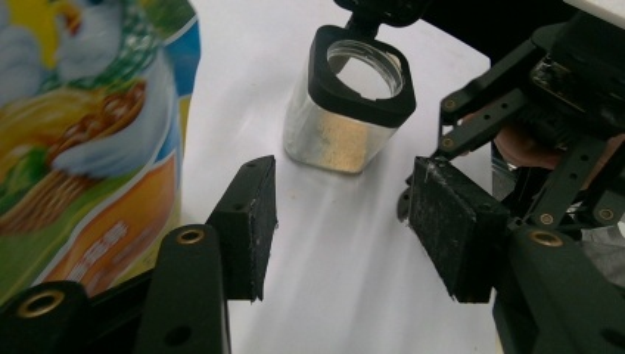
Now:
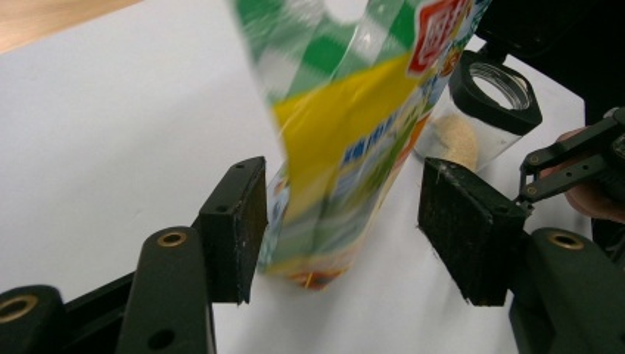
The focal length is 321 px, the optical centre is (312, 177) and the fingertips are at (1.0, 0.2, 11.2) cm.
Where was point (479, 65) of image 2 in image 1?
[347, 43]
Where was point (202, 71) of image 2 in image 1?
out of view
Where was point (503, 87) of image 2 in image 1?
[378, 66]
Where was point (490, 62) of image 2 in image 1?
[358, 38]
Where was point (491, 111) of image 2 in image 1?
[354, 105]
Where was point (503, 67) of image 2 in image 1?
[375, 42]
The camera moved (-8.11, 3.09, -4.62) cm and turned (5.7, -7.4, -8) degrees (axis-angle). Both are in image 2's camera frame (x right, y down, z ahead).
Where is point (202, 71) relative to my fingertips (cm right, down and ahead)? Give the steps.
Match in image 1: out of view, so can't triangulate
Depth by eye: about 28.5 cm
Right of the camera = (x - centre x) * depth / focal length = (202 - 312) * 28.5 / 321 = -9.8 cm
Down from the camera = (y - centre y) * depth / focal length = (71 - 177) * 28.5 / 321 = -9.4 cm
Offset = (right, down, depth) - fingertips = (-9.8, -9.4, 28.5) - (1.0, 0.2, 11.2) = (-10.8, -9.6, 17.3) cm
Would the fingertips close on that exact spot? no
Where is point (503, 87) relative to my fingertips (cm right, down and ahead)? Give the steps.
Match in image 1: (378, 66)
Lens distortion: small
Without the rotation = (378, 66) rotated by (-5.7, 7.4, 8) degrees = (433, 110)
Disparity in x = 433 - 503 = -70 px
Pixels from centre = 433 - 312 = 121 px
Depth = (focal length * move right - pixels from centre * move ahead) / disparity = (321 * (-8.11) - 121 * (-4.62)) / (-70) = (-2603.31 - (-559.02)) / (-70) = -2044.29 / (-70) = 29.2 cm
Right of the camera: about 17.6 cm
Down from the camera: about -8.2 cm
Offset = (right, down, depth) - fingertips = (17.6, -8.2, 29.2) - (1.0, 0.2, 11.2) = (16.6, -8.4, 18.0) cm
Would the fingertips close on that exact spot? no
